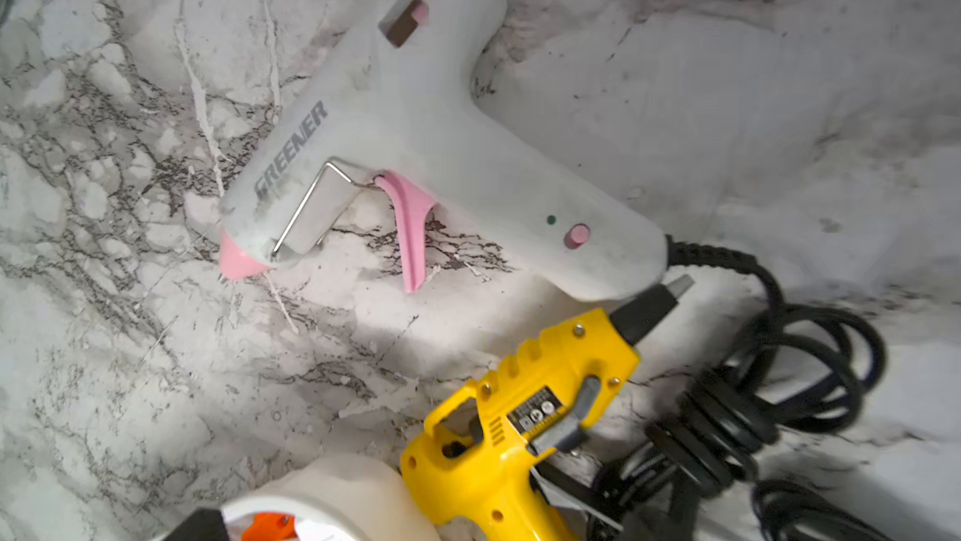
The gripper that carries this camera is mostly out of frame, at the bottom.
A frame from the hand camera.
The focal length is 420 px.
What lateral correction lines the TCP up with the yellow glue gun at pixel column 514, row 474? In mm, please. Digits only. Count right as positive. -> +34
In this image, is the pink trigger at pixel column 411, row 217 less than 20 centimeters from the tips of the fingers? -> Yep
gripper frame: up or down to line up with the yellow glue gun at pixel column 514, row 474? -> down
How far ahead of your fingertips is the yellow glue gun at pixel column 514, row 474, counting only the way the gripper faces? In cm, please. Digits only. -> 5.5
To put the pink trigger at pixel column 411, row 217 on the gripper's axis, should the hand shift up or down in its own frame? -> up
